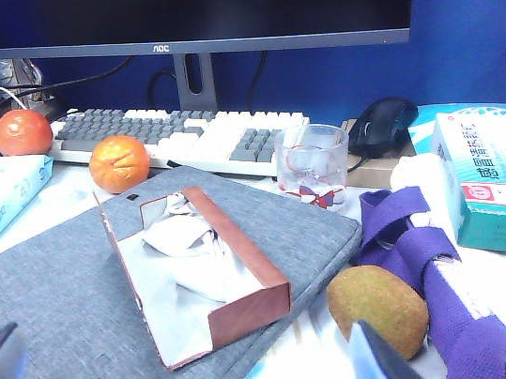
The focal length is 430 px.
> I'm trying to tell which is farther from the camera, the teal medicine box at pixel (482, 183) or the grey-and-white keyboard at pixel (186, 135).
That's the grey-and-white keyboard.
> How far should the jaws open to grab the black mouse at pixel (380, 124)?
roughly 6.6 cm
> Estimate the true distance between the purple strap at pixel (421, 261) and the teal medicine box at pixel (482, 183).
About 7.5 cm, straight-line.
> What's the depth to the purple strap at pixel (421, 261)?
The depth is 30.6 cm.
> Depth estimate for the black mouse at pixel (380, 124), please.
That's 51.6 cm.
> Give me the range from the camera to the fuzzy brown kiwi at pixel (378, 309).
It's about 28.2 cm away.
